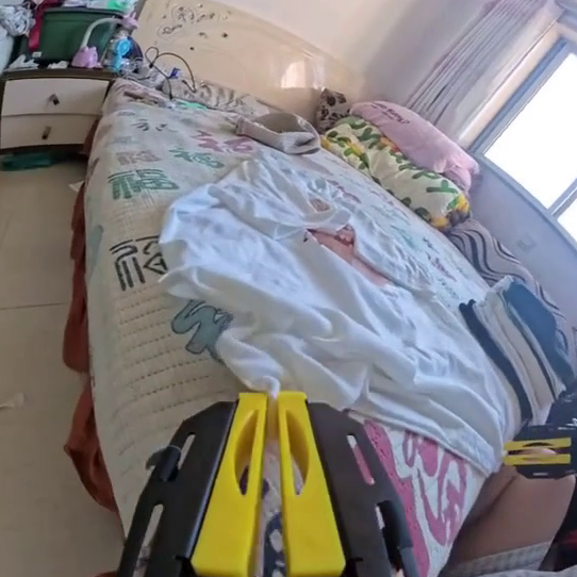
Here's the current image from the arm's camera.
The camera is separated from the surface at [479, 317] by sixty-nine centimetres.
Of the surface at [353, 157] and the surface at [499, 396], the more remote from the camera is the surface at [353, 157].
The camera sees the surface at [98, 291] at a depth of twenty-seven centimetres.
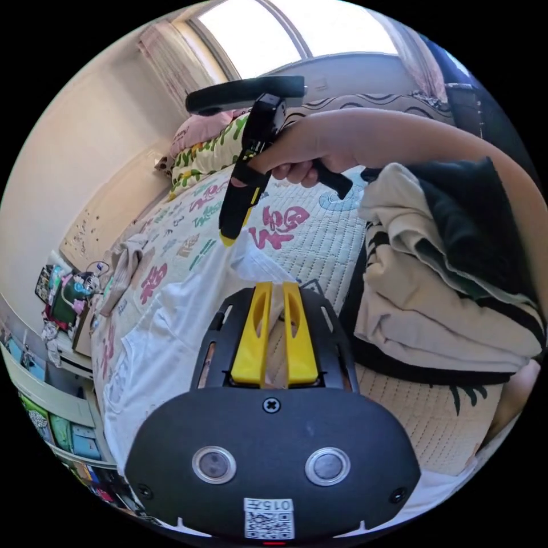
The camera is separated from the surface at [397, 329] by ten centimetres.
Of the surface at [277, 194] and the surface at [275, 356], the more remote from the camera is the surface at [277, 194].
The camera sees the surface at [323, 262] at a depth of twenty-three centimetres.
